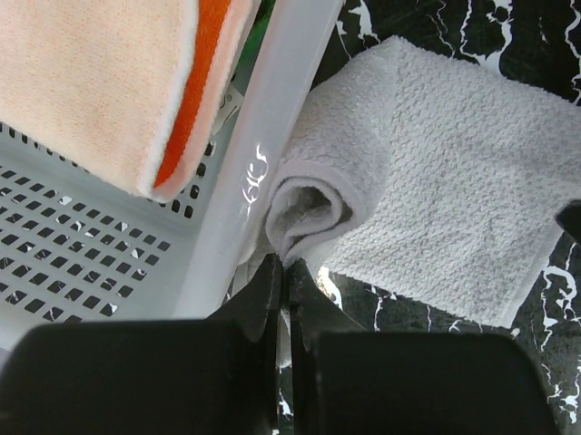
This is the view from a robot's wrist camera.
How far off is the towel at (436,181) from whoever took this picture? I'd estimate 18.8 centimeters.
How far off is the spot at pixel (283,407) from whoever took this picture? I'd estimate 29.8 centimeters.
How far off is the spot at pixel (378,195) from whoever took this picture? I'd estimate 13.5 centimeters.
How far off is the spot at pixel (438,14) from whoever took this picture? I'd estimate 17.7 centimeters.
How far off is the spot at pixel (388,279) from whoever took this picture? I'd estimate 21.1 centimeters.
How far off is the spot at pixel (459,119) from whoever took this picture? I'd estimate 17.6 centimeters.
